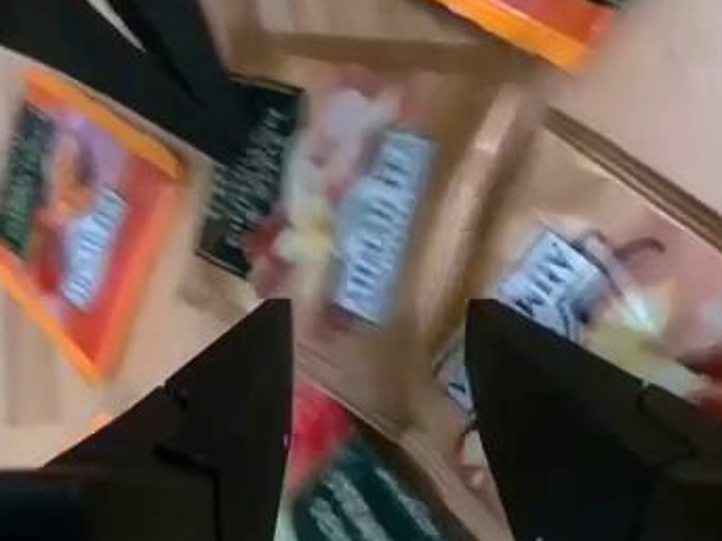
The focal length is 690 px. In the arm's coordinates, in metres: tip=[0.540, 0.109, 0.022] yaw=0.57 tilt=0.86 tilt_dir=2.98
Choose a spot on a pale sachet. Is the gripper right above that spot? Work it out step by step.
Pale sachet: at (356, 217)
Going straight down, the gripper lands at: (443, 322)
Offset right in the image: about -0.018 m
Offset up in the image: about 0.021 m
Image right, in the arm's axes = (cos(yaw), sin(yaw)) = (cos(0.57), sin(0.57)) = (0.842, 0.540)
Image up, in the arm's axes = (-sin(yaw), cos(yaw)) = (-0.540, 0.842)
Move = offset right * image right + offset up * image up = -0.018 * (0.842, 0.540) + 0.021 * (-0.540, 0.842) = (-0.026, 0.008) m
New position = tip + move = (0.540, 0.109) + (-0.026, 0.008) = (0.514, 0.117) m
Length of the move = sqrt((-0.026)^2 + 0.008^2) = 0.027 m
Lined up (within 0.02 m)? 0.027 >= 0.02, so no
